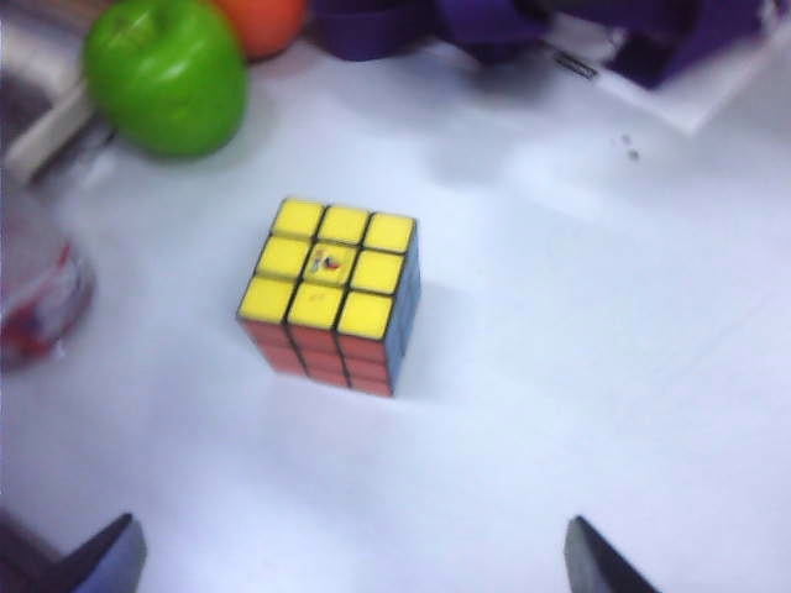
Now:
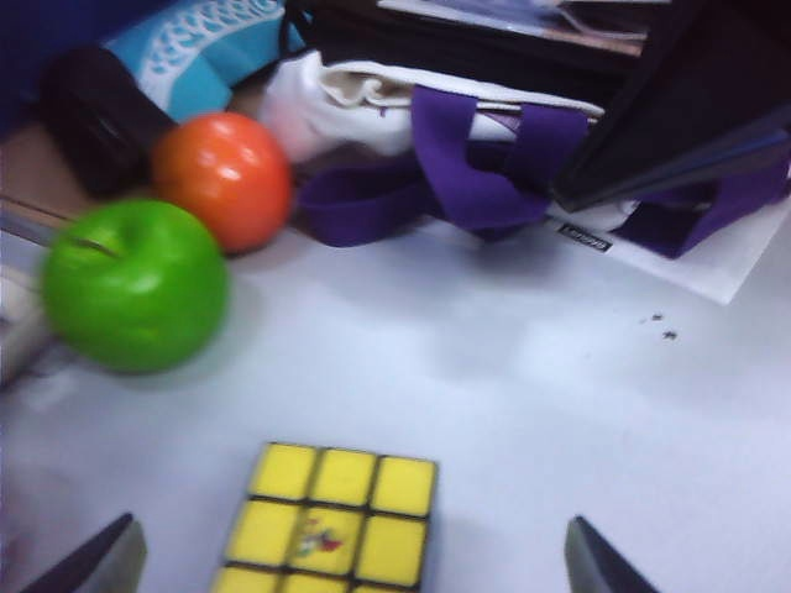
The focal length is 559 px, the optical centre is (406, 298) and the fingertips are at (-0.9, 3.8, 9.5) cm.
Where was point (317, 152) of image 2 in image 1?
out of view
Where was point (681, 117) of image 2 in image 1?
out of view
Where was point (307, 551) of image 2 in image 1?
[315, 269]
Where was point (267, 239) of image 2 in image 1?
[284, 46]
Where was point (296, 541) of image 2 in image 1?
[307, 263]
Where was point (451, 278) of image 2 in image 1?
[450, 97]
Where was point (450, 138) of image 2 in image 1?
out of view
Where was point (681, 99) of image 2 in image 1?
out of view
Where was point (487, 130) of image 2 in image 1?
out of view
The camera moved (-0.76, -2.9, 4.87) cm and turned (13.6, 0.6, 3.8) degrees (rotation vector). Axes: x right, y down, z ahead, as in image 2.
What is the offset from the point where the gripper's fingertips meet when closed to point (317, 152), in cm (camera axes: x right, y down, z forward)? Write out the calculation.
In image 1: out of view, so can't triangulate
Depth ≈ 31.4 cm
Right of the camera = (x - centre x) × depth / focal length = (317 - 406) × 31.4 / 559 = -5.0 cm
Down from the camera = (y - centre y) × depth / focal length = (152 - 298) × 31.4 / 559 = -8.2 cm
From the fingertips = (right, down, depth) - fingertips = (-5.0, -8.2, 31.4) - (-0.9, 3.8, 9.5) = (-4.1, -12.0, 21.9) cm
Between the fingers? no
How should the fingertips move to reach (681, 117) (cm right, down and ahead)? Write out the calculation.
In image 1: out of view, so can't triangulate
Depth ≈ 15.5 cm
Right of the camera = (x - centre x) × depth / focal length = (681 - 406) × 15.5 / 559 = 7.6 cm
Down from the camera = (y - centre y) × depth / focal length = (117 - 298) × 15.5 / 559 = -5.0 cm
From the fingertips = (right, down, depth) - fingertips = (7.6, -5.0, 15.5) - (-0.9, 3.8, 9.5) = (8.5, -8.8, 6.0) cm
Between the fingers? no
